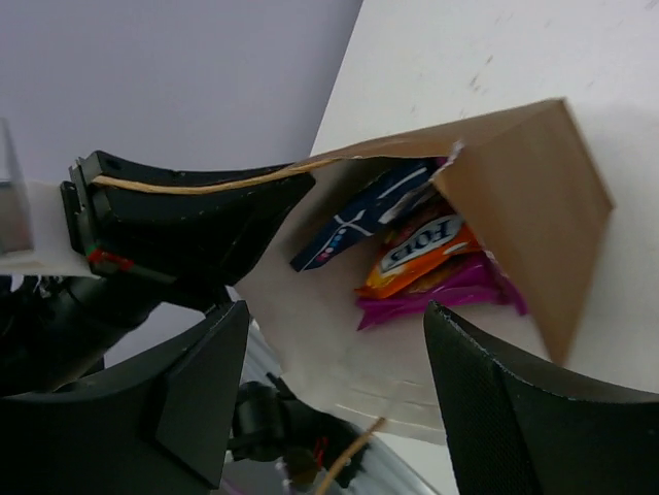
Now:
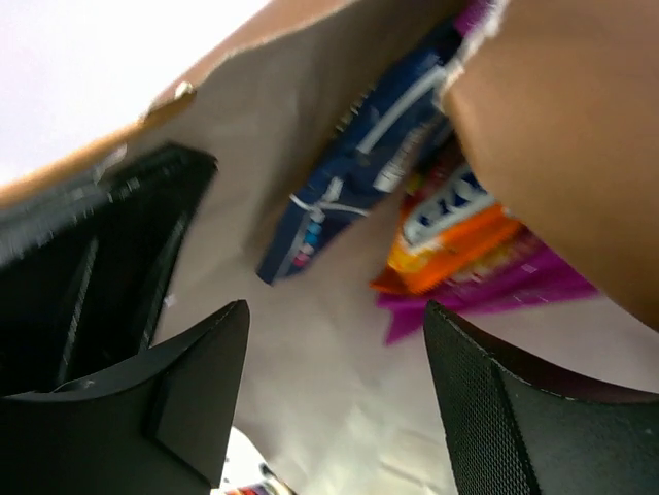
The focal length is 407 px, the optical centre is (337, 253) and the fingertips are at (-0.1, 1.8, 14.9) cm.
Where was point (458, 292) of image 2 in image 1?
[408, 299]
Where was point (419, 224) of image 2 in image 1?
[391, 259]
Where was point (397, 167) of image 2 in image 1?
[394, 212]
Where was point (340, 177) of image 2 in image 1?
[365, 207]
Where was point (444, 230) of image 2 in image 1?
[406, 262]
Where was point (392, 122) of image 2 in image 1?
[398, 186]
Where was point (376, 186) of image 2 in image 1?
[380, 220]
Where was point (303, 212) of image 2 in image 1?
[338, 226]
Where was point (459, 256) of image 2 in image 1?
[414, 276]
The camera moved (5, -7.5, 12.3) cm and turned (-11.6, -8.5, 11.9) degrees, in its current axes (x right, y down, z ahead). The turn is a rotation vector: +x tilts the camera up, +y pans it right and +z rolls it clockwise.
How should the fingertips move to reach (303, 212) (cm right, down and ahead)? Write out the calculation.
In image 1: (338, 226)
Lens distortion: small
Without the rotation = (338, 226) rotated by (11.6, 8.5, -11.9) degrees = (385, 135)
Disparity in x = 385 − 303 = 82 px
Pixels from centre = 385 − 337 = 48 px
Depth = (focal length × move right − pixels from centre × move ahead) / disparity = (407 × 5 − 48 × 12.3) / 82 = (2035 − 590.4) / 82 = 1444.6 / 82 = 17.6 cm
Right of the camera = (x − centre x) × depth / focal length = (303 − 337) × 17.6 / 407 = -1.5 cm
Down from the camera = (y − centre y) × depth / focal length = (212 − 253) × 17.6 / 407 = -1.8 cm
From the fingertips = (right, down, depth) − fingertips = (-1.5, -1.8, 17.6) − (-0.1, 1.8, 14.9) = (-1.4, -3.6, 2.7) cm
Would closing now pinch that exact spot? no
